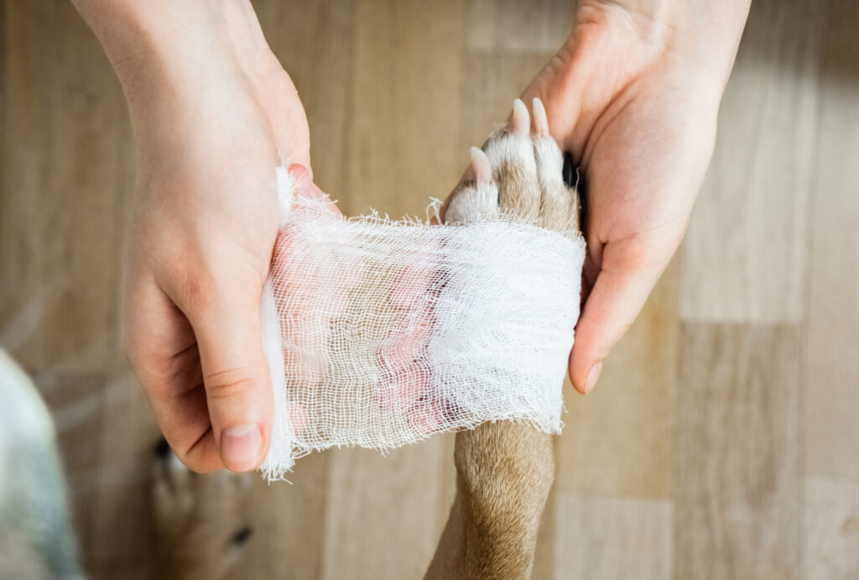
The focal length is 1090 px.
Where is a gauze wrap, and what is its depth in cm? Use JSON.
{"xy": [413, 326], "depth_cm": 43.2}
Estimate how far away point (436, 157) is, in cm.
61.9
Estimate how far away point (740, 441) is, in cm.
59.9
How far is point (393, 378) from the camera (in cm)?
43.5
